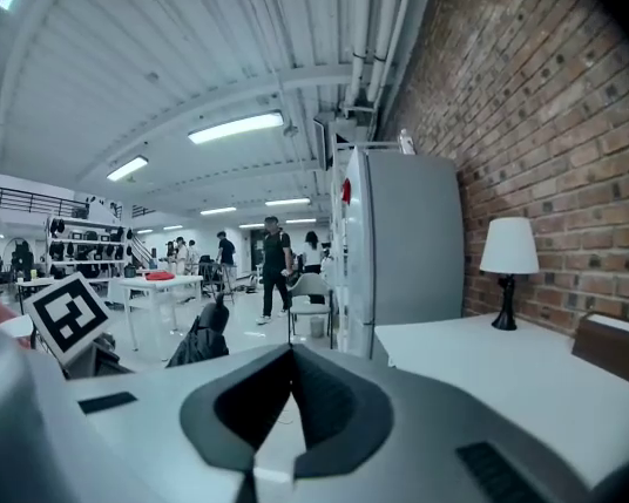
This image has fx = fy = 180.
Prompt: How far away does point (223, 138) sit from the point where this was shot?
Response: 2.35m

Prompt: From where this photo was taken, how far away is point (297, 148)?
Response: 2.93m

Prompt: Point (149, 176) is how far from the camera?
Response: 2.75m

Prompt: Report the point-to-point distance between point (297, 148) and point (432, 206).
Response: 2.83m

Prompt: Depth to point (304, 332), please.
Response: 2.20m

Prompt: what depth is point (432, 206) at
Response: 0.78m

Prompt: Which of point (203, 229) and point (193, 348) is at the front, depth-wise?
Response: Point (193, 348)

